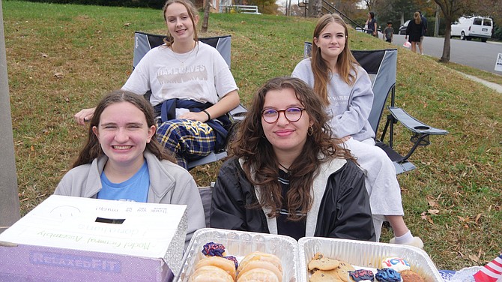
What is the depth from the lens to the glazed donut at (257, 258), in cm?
115.2
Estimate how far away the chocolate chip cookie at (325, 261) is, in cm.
124.2
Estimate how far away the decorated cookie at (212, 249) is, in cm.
124.8
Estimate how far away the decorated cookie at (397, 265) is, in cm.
123.9
